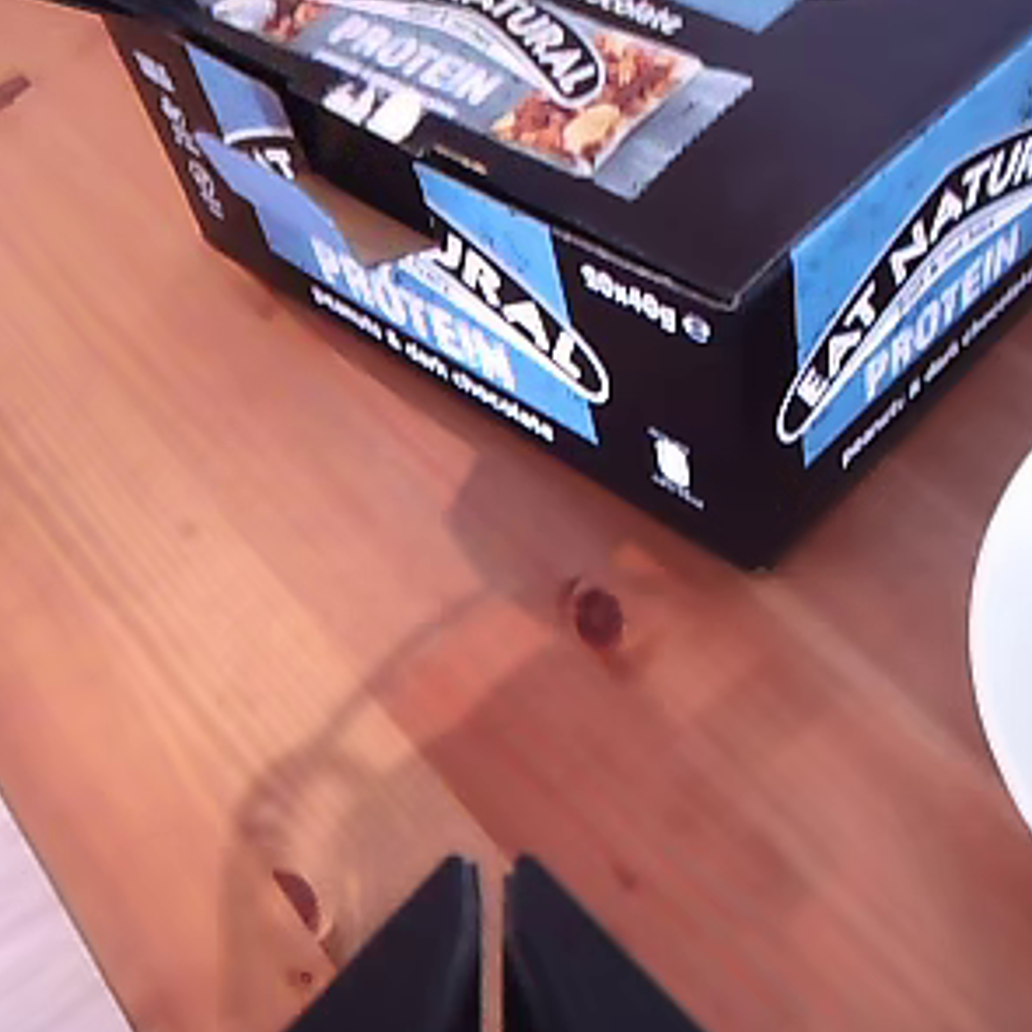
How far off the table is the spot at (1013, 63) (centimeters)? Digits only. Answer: 8.9
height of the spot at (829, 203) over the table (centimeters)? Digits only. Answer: 9.2
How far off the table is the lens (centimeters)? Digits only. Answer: 31.4
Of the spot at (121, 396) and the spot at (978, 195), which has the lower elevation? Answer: spot at (121, 396)
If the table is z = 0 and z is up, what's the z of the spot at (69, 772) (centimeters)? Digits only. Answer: 0.0
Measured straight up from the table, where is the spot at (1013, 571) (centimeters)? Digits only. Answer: 3.4
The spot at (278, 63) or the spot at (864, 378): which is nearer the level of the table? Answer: spot at (864, 378)
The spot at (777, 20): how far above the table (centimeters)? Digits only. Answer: 9.2
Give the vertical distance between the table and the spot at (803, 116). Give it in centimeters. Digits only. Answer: 9.3
